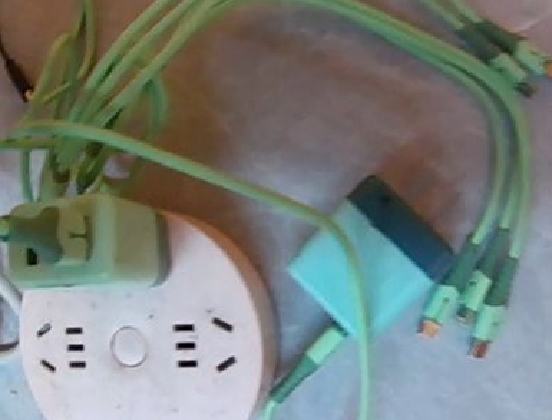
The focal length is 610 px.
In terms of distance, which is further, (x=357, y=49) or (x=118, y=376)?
(x=357, y=49)

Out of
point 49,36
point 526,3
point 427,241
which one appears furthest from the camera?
point 49,36

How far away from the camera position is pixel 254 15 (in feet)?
0.792

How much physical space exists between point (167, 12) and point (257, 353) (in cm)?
14.8

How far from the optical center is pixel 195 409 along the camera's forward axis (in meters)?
0.204

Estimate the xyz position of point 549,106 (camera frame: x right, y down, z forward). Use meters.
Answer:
(0.106, -0.041, 0.216)

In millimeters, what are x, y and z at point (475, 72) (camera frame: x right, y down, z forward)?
(76, -54, 221)

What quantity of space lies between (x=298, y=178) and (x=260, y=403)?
0.280 ft

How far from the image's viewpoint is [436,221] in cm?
22.1

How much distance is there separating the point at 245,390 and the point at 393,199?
0.271 feet

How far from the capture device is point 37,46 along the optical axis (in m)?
0.261

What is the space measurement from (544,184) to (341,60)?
92mm

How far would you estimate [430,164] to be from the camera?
8.79 inches

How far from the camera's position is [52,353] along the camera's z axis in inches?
8.52

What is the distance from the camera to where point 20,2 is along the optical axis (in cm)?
26.6

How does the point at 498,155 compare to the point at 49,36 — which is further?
the point at 49,36

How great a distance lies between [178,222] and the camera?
0.693ft

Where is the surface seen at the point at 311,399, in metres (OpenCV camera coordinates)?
(0.013, 0.073, 0.225)

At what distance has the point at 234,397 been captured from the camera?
20.1cm

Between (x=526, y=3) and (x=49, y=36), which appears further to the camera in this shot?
(x=49, y=36)

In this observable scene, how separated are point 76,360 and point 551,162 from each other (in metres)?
0.196

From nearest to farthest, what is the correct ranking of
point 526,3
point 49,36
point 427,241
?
point 427,241, point 526,3, point 49,36

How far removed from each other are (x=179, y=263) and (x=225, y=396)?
0.160ft
